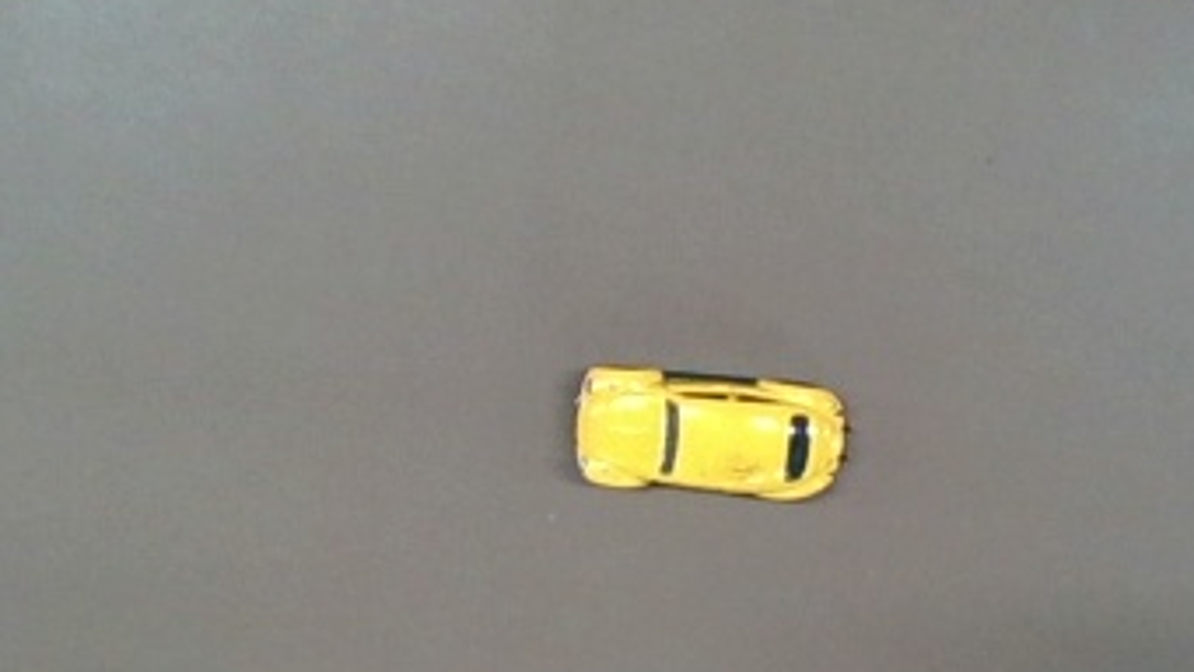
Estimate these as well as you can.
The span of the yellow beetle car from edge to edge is 0.04 m.
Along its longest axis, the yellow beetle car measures 0.10 m.
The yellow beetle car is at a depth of 0.52 m.
